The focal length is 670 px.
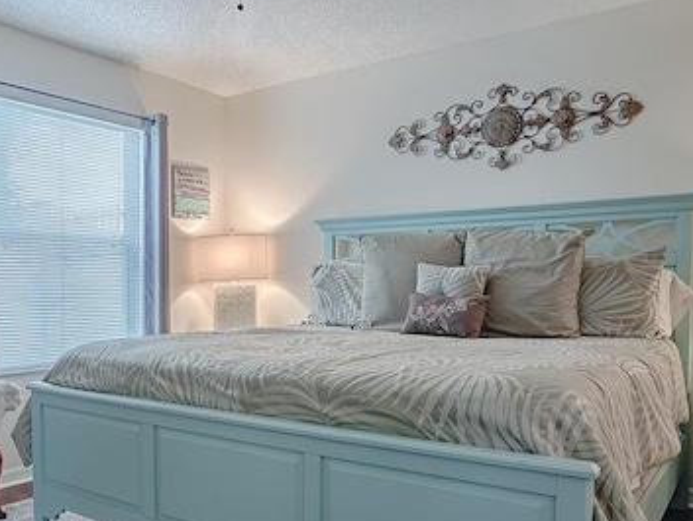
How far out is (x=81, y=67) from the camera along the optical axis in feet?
13.4

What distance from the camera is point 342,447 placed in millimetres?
1845

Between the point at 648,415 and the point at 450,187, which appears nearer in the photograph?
the point at 648,415

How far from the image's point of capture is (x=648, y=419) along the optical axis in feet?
7.21

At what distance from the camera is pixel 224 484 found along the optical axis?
6.84ft

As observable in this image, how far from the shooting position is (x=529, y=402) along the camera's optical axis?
5.37 ft

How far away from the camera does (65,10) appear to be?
348 cm

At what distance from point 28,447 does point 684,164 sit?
3.42m

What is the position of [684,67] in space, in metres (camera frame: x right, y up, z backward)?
(1.65, 0.94, -3.63)

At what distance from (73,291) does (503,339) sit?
8.50 ft

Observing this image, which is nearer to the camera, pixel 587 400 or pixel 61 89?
pixel 587 400

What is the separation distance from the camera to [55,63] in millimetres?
3931

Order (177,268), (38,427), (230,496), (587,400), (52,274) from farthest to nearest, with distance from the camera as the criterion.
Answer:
(177,268)
(52,274)
(38,427)
(230,496)
(587,400)

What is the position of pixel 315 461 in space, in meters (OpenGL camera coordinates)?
(-0.09, -0.58, -1.90)

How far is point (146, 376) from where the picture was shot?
2.35 m

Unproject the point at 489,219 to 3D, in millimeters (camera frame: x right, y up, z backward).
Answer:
(817, 228, -4061)

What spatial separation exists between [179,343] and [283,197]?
248cm

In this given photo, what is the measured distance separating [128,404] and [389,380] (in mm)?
1045

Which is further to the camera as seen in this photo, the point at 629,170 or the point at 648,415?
the point at 629,170

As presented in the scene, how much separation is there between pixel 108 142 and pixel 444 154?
2.15 meters

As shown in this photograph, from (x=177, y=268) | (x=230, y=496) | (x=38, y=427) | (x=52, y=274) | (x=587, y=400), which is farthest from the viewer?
(x=177, y=268)

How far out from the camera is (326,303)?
3924mm

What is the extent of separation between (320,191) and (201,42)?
130 cm
